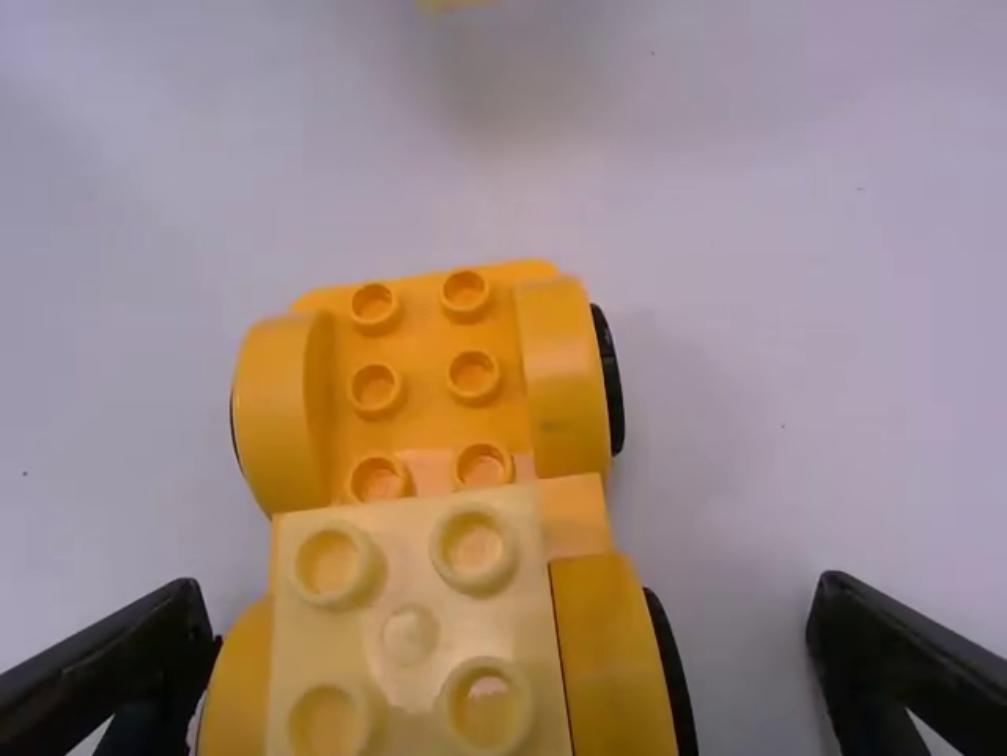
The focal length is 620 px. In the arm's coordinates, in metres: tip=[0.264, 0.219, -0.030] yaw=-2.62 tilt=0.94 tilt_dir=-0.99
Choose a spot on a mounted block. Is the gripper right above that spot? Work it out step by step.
Mounted block: pixel (408, 632)
Spot straight below the gripper: (509, 611)
Offset right in the image ≈ -0.008 m
Offset up in the image ≈ -0.007 m
Image right, in the arm's axes = (cos(yaw), sin(yaw)) = (cos(-2.62), sin(-2.62)) = (-0.867, -0.498)
Image up, in the arm's axes = (-sin(yaw), cos(yaw)) = (0.498, -0.867)
Move = offset right × image right + offset up × image up = -0.008 × (-0.867, -0.498) + (-0.007) × (0.498, -0.867) = (0.003, 0.010) m
Goal = tip + move = (0.264, 0.219) + (0.003, 0.010) = (0.267, 0.229) m
Length of the move = √(0.003² + 0.010²) = 0.010 m
Lined up (within 0.02 m)? 0.010 < 0.02, so yes
